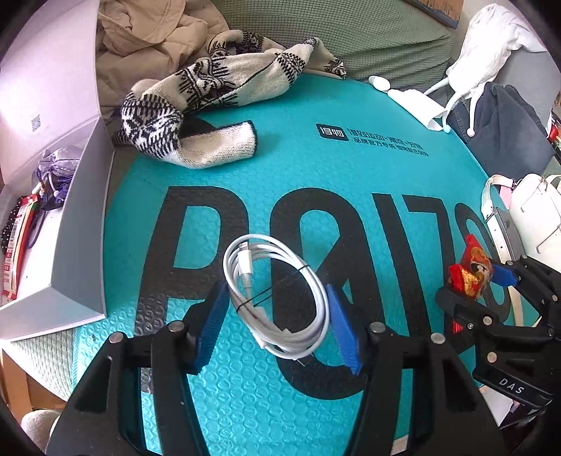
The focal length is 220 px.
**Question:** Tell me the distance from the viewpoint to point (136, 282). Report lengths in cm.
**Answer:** about 13.3 centimeters

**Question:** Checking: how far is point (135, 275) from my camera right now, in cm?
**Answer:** about 13.5 centimeters

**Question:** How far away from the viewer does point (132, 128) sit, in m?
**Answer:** about 0.177 meters

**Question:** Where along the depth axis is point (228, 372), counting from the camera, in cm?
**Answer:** about 10.9 centimeters

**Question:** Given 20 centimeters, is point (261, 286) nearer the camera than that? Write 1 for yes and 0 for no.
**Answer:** 1

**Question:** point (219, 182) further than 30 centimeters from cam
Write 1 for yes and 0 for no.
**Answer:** 0

